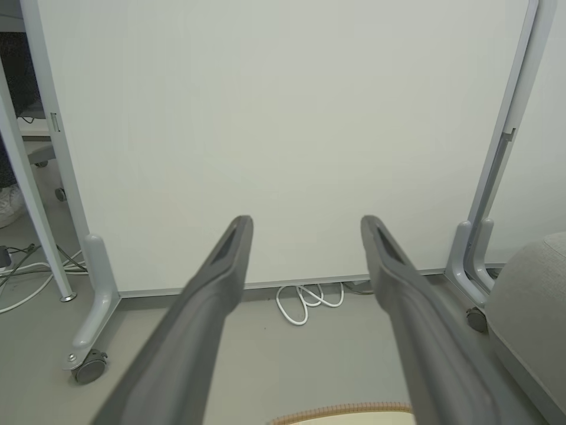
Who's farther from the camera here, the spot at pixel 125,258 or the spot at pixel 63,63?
The spot at pixel 125,258 is farther.

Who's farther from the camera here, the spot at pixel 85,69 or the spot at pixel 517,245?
The spot at pixel 517,245 is farther.

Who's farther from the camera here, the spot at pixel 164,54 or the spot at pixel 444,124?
The spot at pixel 444,124 is farther.

